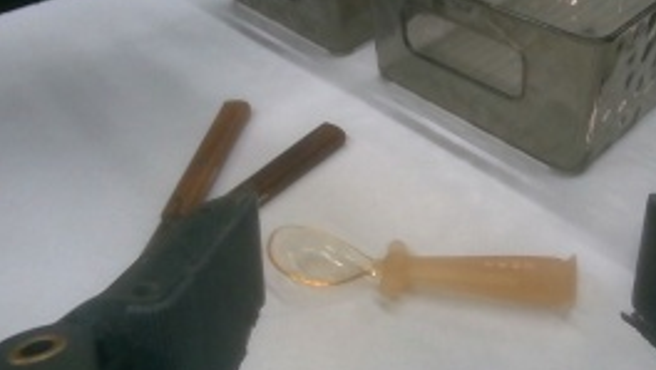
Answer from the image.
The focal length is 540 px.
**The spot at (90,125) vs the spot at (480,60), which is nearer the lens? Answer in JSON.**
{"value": "spot at (480,60)"}

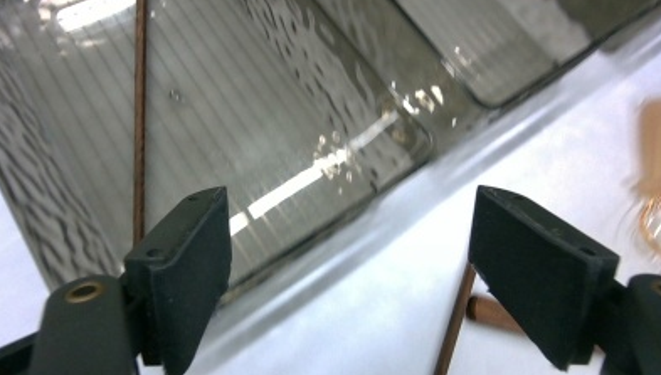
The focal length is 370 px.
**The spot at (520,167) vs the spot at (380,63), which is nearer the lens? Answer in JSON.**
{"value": "spot at (380,63)"}

